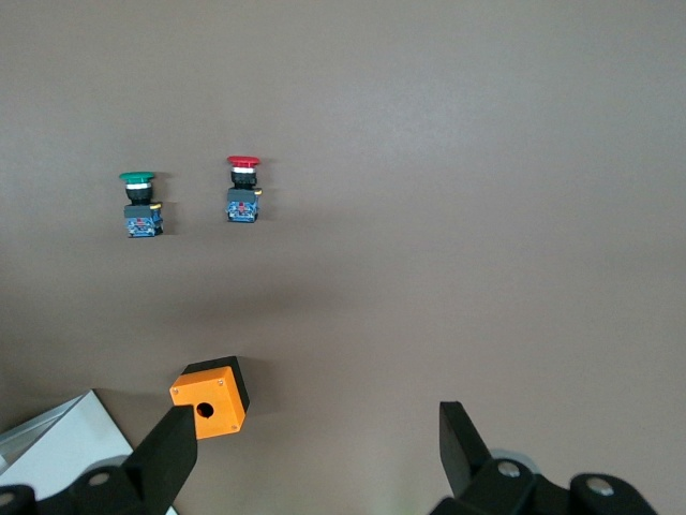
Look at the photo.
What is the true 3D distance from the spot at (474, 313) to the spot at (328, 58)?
In the real scene, the spot at (474, 313) and the spot at (328, 58) are separated by 37.3 centimeters, point to point.
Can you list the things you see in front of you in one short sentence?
I see two push-button switches, an orange and black box, a white angular object and black gripper parts on a plain greyish surface.
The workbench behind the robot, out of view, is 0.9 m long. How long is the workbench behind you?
The workbench behind me is 0.9 m long.
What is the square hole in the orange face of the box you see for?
The hole in the orange face is round, not square, and I can't tell what it's for.
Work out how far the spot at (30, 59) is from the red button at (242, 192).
The distance separating the spot at (30, 59) and the red button at (242, 192) is roughly 29.2 centimeters.
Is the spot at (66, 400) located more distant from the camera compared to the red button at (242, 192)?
yes
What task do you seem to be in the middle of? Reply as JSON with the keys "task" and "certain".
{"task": "handling or assembling push-button parts", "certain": false}
